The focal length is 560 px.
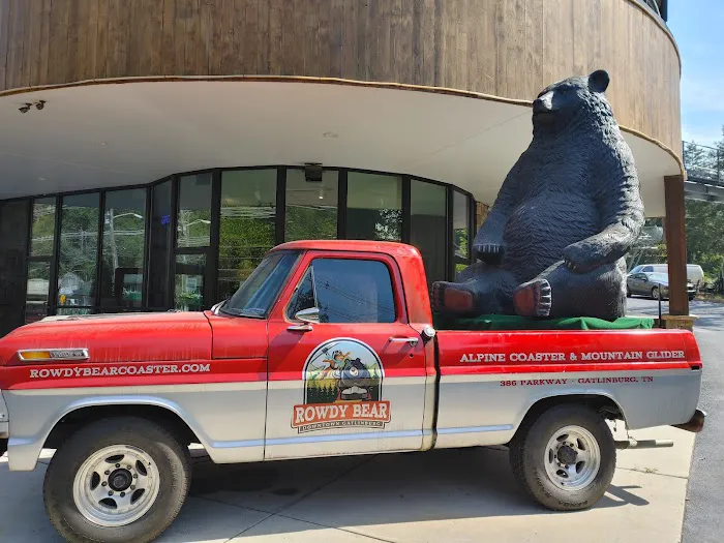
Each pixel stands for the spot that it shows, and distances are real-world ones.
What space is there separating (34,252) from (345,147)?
8.79 meters

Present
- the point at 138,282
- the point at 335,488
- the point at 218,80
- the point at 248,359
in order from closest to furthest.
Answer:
the point at 248,359 < the point at 335,488 < the point at 218,80 < the point at 138,282

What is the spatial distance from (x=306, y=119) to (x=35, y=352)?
480 cm

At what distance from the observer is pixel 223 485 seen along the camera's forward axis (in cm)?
441

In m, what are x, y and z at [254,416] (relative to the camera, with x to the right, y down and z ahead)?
(-0.66, 0.89, 3.45)

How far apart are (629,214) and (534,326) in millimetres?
1256

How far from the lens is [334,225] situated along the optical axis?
1000cm

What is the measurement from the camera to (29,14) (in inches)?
253

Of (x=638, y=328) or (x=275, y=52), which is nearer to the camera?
(x=638, y=328)

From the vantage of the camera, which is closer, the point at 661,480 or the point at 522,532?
the point at 522,532

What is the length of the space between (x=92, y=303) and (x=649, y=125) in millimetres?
10995

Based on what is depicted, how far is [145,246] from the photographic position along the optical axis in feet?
37.1

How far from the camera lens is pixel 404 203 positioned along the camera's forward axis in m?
10.4

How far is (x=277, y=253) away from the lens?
3.99 meters

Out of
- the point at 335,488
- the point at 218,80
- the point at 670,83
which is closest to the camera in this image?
the point at 335,488

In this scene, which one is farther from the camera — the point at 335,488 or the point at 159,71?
the point at 159,71

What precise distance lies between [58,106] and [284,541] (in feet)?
19.1

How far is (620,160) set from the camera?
15.5 ft

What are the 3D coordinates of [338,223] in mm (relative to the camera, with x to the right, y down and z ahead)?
(-414, -847, 9969)

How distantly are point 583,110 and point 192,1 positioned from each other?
13.8 feet

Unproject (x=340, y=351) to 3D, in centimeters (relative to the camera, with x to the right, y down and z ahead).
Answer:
(-14, 51, 357)

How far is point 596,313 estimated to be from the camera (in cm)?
444

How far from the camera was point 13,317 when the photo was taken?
13266 mm
